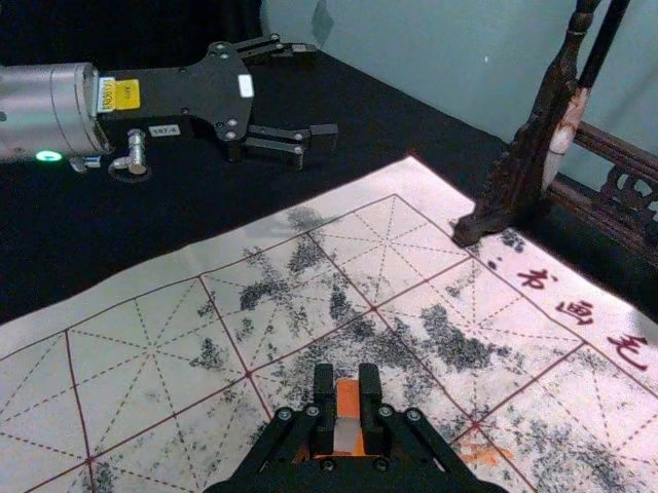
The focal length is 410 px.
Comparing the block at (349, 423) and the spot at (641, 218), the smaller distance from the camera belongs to the block at (349, 423).
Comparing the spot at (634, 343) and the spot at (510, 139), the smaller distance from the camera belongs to the spot at (634, 343).
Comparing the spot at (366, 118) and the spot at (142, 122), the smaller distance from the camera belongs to the spot at (142, 122).
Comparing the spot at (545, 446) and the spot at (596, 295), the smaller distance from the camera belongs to the spot at (545, 446).
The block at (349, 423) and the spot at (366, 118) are 16.4 inches apart.
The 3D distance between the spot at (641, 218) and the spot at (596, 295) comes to 2.7 inches.
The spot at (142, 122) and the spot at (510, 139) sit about 14.4 inches from each other.
